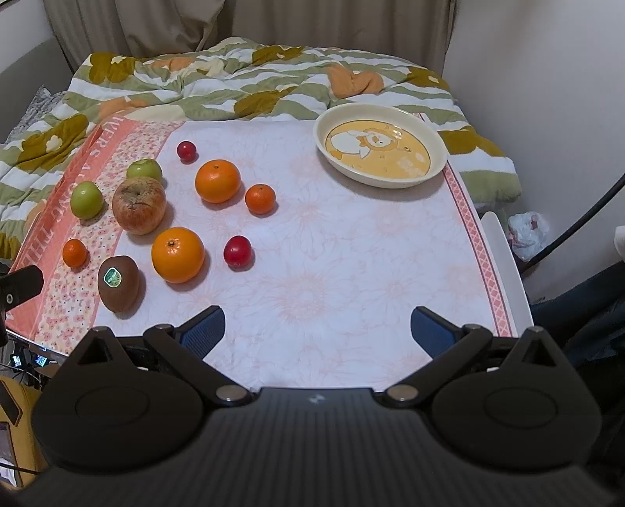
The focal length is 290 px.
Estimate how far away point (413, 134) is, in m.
0.447
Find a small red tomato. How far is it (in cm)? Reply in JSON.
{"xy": [237, 252], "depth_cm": 29.1}
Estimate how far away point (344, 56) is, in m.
1.117
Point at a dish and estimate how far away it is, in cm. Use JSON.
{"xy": [381, 146], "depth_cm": 42.6}
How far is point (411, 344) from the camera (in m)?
0.261
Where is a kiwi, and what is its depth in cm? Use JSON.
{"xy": [118, 275], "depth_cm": 24.7}
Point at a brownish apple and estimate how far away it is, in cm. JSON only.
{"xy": [140, 201], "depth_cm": 28.5}
